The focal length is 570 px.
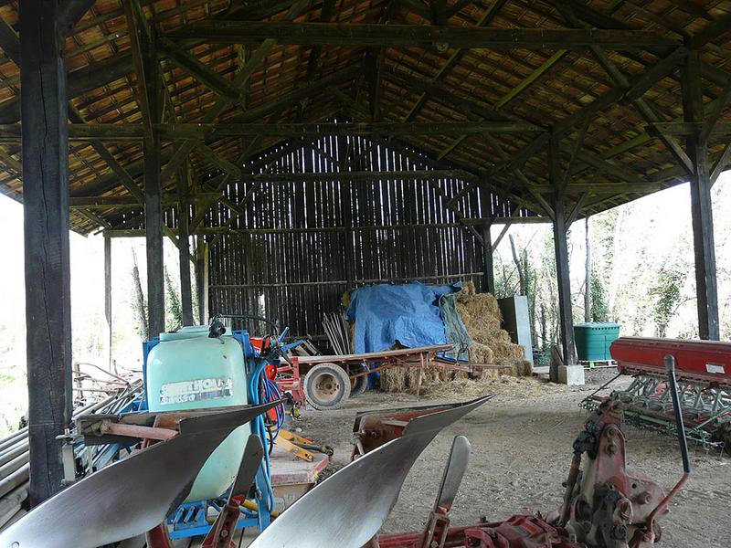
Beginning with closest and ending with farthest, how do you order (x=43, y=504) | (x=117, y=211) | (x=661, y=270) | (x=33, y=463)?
(x=43, y=504), (x=33, y=463), (x=117, y=211), (x=661, y=270)

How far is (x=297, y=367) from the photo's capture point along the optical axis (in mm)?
8305

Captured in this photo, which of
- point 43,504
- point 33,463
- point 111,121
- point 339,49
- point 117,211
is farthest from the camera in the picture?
point 117,211

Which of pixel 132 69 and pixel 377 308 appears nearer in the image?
pixel 132 69

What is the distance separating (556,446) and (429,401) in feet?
12.2

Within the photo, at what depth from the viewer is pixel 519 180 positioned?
12.0 m

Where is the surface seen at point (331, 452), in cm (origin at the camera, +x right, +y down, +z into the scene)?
(-32, 168, 536)

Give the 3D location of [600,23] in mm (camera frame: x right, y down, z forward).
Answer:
(3022, -3221, 7332)

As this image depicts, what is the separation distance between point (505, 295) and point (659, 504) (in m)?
16.8

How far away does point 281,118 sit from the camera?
44.1 ft

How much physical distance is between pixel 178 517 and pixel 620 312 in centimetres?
2021

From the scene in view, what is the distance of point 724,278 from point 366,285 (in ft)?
39.2

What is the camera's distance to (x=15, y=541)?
1749mm

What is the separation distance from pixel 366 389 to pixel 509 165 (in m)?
5.57

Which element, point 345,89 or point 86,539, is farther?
point 345,89

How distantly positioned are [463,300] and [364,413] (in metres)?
10.7

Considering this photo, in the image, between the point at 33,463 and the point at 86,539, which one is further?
the point at 33,463

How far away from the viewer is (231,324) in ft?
46.2

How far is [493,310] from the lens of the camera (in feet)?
43.2

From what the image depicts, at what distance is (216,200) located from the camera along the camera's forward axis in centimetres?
1101

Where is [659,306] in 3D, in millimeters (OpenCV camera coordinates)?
(8948, 988, 17391)

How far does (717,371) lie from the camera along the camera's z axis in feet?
17.5

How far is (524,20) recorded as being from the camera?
8.53m
